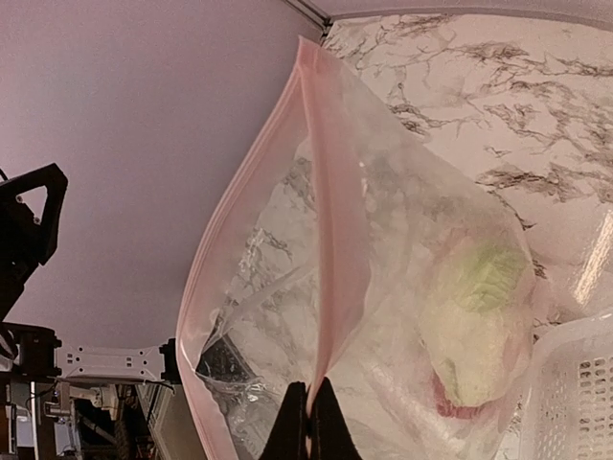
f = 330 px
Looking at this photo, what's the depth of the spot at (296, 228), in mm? 589
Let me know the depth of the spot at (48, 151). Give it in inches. 18.8
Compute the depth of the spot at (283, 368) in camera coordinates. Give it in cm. 52.2
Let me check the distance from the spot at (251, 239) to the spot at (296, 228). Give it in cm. 13.6
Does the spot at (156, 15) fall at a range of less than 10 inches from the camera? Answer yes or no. no
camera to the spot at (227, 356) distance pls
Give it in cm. 62.6
